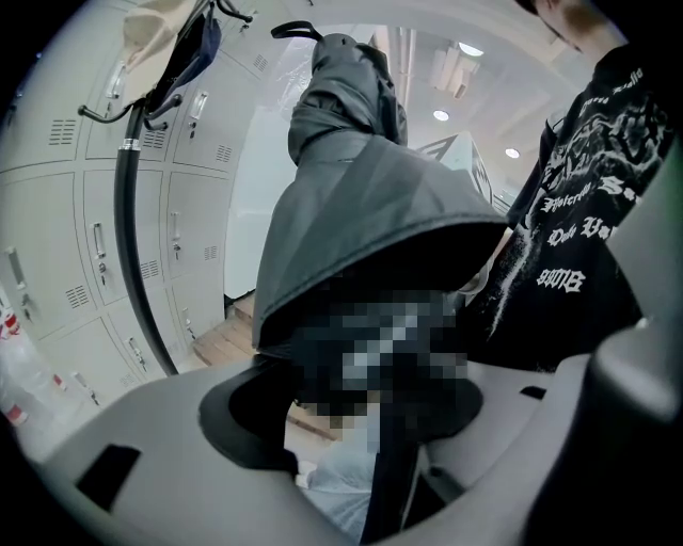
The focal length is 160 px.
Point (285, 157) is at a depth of 76.7 centimeters.
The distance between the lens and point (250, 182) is 65.3 centimeters.
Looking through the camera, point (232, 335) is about 80.7 centimeters away.
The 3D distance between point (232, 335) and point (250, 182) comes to 84.2 centimeters.
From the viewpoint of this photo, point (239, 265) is 79.1 centimeters away.
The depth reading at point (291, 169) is 85.9 centimeters.
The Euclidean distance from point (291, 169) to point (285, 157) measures 9.5 centimeters.
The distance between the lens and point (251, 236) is 80.2 centimeters.
